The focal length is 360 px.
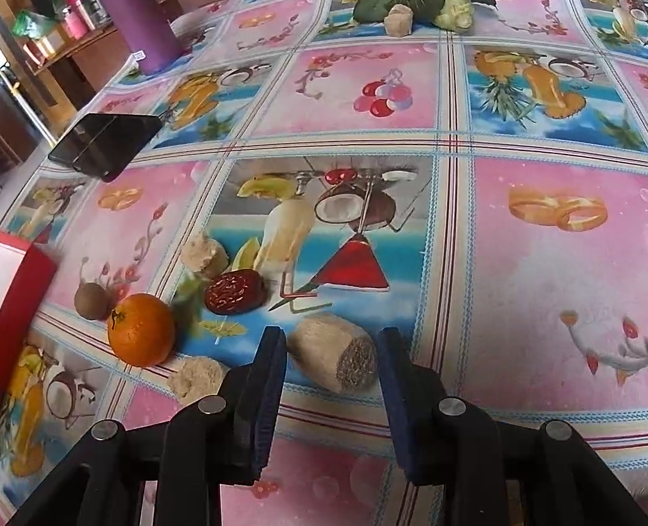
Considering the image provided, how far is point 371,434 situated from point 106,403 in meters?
0.14

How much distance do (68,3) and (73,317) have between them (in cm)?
201.8

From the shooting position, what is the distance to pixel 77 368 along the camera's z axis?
172 mm

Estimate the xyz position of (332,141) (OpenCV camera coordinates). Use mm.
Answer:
(5, -74, 212)

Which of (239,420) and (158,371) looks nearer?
(239,420)

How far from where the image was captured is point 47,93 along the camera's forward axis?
151.6 cm

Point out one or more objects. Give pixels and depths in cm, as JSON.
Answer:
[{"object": "beige cylindrical chunk", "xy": [333, 359], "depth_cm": 11.6}, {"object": "red date", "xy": [236, 291], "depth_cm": 15.5}]

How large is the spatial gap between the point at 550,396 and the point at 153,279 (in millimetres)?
204

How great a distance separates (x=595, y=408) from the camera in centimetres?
10.1

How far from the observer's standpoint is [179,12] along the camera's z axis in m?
1.09

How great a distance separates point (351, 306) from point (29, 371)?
22.5 cm

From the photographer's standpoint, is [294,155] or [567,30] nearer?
[294,155]

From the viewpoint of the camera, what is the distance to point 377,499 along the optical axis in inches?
4.30

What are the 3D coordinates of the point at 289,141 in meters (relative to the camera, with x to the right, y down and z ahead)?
(-0.023, -0.078, 0.223)

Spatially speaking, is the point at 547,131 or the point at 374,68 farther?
the point at 374,68

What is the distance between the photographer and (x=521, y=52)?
8.92 inches

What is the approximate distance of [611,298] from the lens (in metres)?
0.12

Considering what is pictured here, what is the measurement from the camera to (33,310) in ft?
0.68
